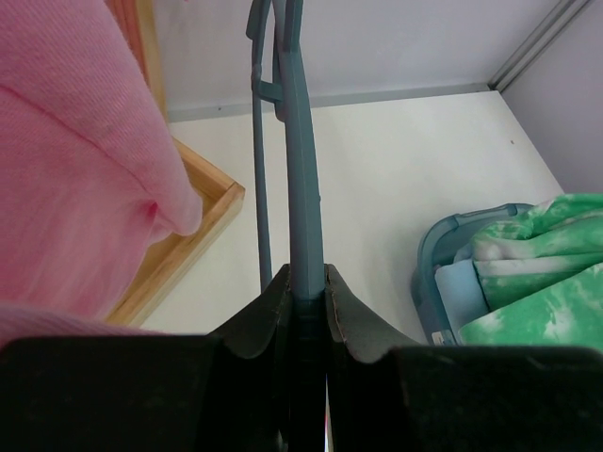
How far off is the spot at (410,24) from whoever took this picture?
53.4 cm
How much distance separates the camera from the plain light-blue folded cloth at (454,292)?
37.3 cm
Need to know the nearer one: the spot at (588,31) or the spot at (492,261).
the spot at (492,261)
